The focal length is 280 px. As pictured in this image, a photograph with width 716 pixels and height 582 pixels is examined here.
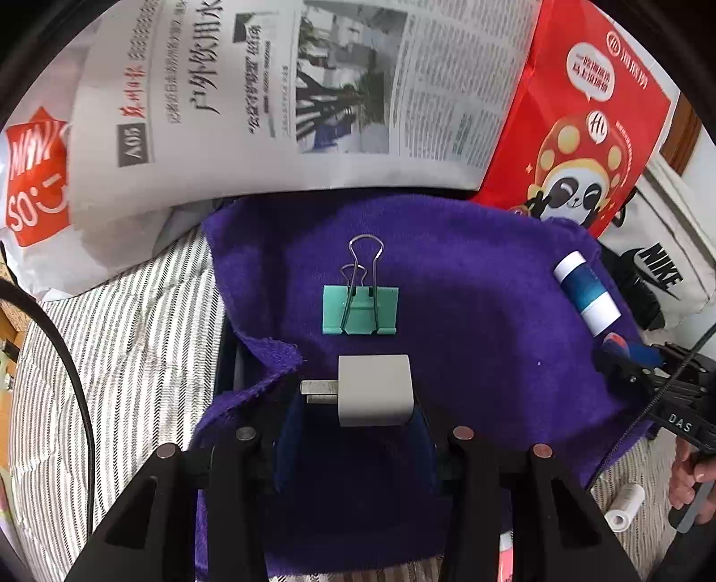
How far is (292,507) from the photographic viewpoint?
100 mm

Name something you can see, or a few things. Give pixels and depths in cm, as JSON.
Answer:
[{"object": "white charger", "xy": [374, 391], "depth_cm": 9.9}, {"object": "striped bed", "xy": [130, 340], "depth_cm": 13.6}]

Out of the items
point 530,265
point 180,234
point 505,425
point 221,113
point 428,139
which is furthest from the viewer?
point 530,265

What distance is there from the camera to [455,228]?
0.195 metres

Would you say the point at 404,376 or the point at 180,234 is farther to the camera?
the point at 180,234

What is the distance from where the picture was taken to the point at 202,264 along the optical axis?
0.578ft

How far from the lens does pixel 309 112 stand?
120 millimetres

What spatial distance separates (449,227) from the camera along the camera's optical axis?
0.194 m

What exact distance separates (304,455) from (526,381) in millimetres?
142

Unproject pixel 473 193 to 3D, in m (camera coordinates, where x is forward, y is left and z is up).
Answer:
(0.203, -0.102, 0.099)

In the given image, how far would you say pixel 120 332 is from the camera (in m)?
0.137

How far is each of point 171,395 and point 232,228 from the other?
0.102m

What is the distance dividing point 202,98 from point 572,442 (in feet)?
0.951

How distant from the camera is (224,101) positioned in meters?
0.091

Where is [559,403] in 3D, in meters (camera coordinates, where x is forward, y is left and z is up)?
(0.142, -0.142, -0.065)

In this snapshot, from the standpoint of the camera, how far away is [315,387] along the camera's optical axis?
4.28 inches

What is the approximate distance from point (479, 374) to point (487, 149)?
0.166 metres

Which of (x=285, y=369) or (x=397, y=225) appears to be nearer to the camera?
(x=285, y=369)
